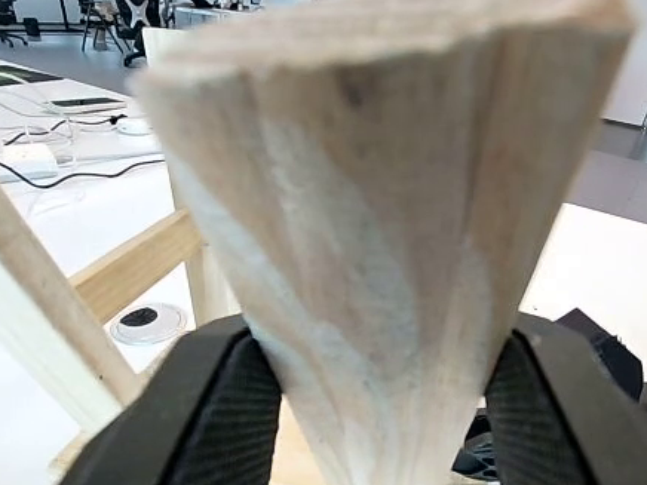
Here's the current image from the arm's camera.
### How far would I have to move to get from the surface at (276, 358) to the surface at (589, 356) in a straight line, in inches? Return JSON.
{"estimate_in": 2.0}

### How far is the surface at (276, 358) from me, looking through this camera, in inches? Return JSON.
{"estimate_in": 3.1}

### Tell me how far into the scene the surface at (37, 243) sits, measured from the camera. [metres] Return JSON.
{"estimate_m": 0.163}

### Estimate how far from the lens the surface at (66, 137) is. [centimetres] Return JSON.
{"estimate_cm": 88.9}

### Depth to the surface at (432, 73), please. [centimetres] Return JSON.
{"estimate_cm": 4.5}

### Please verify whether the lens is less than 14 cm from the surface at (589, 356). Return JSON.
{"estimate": true}

